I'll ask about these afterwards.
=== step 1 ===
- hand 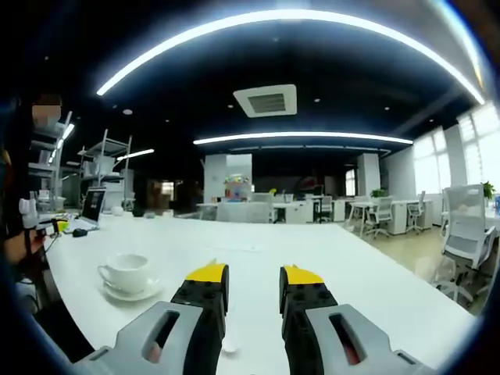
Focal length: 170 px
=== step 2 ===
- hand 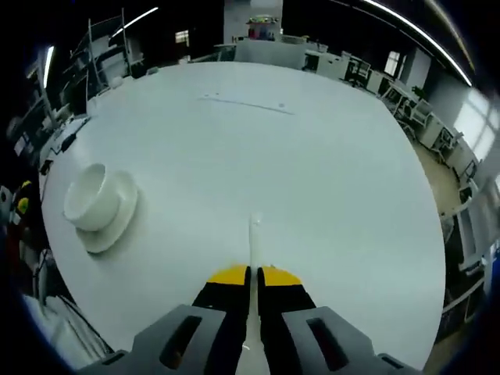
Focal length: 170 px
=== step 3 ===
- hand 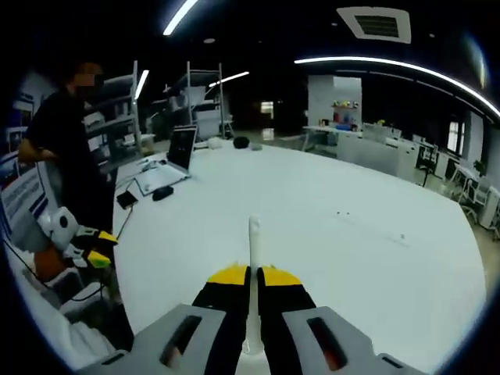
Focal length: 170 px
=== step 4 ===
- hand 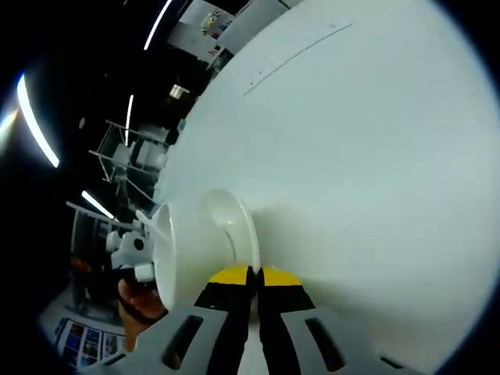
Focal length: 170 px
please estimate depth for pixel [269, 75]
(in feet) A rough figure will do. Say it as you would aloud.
One foot
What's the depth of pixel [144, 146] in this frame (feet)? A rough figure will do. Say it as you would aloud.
Seven feet
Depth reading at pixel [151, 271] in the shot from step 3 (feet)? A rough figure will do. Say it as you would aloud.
One foot
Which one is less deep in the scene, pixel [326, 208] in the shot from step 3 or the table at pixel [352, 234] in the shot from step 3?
The table at pixel [352, 234] in the shot from step 3
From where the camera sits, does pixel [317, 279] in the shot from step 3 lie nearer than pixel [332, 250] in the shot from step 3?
Yes
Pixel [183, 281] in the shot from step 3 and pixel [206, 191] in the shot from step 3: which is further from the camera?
Pixel [206, 191] in the shot from step 3
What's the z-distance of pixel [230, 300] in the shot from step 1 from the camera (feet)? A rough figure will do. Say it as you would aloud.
One foot
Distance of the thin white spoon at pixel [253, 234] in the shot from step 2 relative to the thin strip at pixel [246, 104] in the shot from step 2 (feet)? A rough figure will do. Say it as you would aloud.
One foot
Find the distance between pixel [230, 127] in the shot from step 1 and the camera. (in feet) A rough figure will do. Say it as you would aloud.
Twelve feet
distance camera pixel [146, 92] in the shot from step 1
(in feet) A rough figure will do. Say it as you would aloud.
Seven feet
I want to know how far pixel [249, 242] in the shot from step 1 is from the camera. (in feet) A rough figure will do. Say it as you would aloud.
Two feet
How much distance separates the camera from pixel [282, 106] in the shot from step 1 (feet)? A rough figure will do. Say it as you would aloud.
Eight feet
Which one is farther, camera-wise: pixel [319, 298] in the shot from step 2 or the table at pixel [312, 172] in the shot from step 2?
The table at pixel [312, 172] in the shot from step 2
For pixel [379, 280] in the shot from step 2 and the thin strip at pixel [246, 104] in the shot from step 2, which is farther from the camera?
The thin strip at pixel [246, 104] in the shot from step 2
